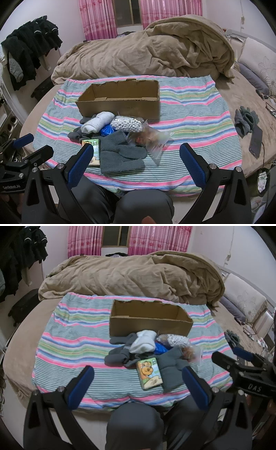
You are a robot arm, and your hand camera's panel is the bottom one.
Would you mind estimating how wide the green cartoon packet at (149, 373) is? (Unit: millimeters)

48mm

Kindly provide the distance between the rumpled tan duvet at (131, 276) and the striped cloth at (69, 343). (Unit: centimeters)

42.8cm

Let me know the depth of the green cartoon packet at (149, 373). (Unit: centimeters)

21.9cm

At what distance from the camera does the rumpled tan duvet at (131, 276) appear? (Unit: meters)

0.479m

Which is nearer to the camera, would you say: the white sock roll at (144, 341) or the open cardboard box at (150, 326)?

the white sock roll

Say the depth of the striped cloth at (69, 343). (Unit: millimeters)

285mm

